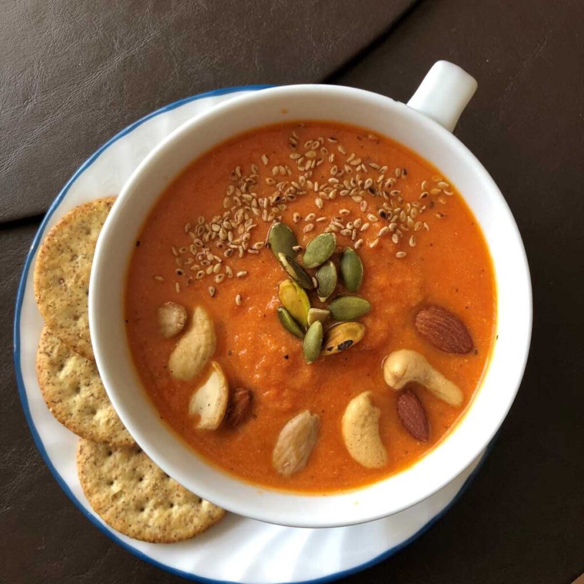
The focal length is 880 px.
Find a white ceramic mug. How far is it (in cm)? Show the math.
Position in the image: (401, 128)
Endpoints: (198, 492), (454, 65)
Apparent size = √((454 − 198)² + (492 − 65)²) = 498 px
Real size ≈ 14.0 cm
Distance from the camera = focal length × real size ÷ apparent size = 880 × 14.0 ÷ 498 = 24.7 cm
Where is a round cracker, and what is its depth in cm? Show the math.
Position in the image: (69, 272)
Endpoints: (61, 339), (80, 205)
Apparent size = √((80 − 61)² + (339 − 205)²) = 135 px
Real size ≈ 4.2 cm
Distance from the camera = focal length × real size ÷ apparent size = 880 × 4.2 ÷ 135 = 27.4 cm
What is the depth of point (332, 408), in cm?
25.3
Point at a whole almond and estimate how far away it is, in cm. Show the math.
Position in the image: (443, 330)
Endpoints: (418, 312), (471, 349)
Apparent size = √((471 − 418)² + (349 − 312)²) = 65 px
Real size ≈ 1.9 cm
Distance from the camera = focal length × real size ÷ apparent size = 880 × 1.9 ÷ 65 = 25.7 cm
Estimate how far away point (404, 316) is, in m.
0.252
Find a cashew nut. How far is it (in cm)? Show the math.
Position in the image: (419, 373)
Endpoints: (385, 359), (462, 396)
Apparent size = √((462 − 385)² + (396 − 359)²) = 85 px
Real size ≈ 2.4 cm
Distance from the camera = focal length × real size ÷ apparent size = 880 × 2.4 ÷ 85 = 24.8 cm
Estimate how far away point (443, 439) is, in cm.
25.9
